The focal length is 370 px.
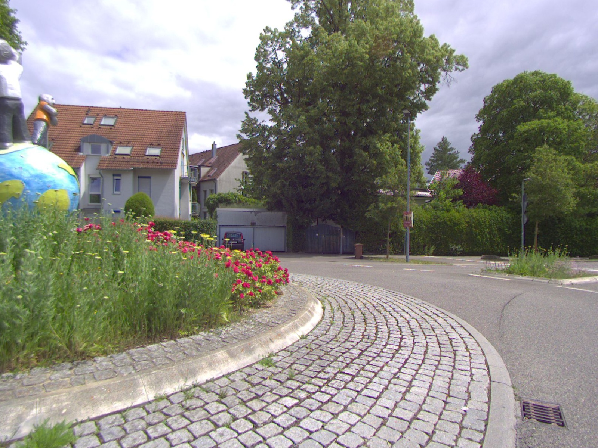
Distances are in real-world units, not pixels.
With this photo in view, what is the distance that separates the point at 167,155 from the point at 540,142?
2770cm

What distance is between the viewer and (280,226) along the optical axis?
3148 centimetres

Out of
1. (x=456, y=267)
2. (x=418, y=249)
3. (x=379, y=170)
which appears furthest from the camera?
(x=418, y=249)

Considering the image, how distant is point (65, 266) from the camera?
423 cm

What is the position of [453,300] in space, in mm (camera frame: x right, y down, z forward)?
(3461, 1645, 8316)

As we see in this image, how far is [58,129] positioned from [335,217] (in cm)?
2376

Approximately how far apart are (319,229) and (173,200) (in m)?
12.4

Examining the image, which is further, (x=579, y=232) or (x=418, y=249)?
(x=579, y=232)

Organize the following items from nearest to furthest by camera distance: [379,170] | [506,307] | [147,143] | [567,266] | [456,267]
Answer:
1. [506,307]
2. [567,266]
3. [456,267]
4. [379,170]
5. [147,143]

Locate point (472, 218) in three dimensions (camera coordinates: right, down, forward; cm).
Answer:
(1346, -40, 2886)

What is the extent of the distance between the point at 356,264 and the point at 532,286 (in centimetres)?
773

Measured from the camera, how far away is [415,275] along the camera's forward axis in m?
12.9

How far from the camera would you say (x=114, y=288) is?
5.22 meters

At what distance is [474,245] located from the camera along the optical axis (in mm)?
28774

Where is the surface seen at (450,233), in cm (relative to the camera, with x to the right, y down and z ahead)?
(1161, 69, 2852)

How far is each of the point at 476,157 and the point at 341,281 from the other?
2908cm

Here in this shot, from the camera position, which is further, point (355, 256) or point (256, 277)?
point (355, 256)

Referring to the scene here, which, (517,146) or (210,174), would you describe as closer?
(517,146)

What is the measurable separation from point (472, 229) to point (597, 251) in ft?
38.7

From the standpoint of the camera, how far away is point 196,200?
146 ft

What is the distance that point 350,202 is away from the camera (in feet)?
89.8

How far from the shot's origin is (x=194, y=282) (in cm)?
440

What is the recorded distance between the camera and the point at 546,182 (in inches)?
981
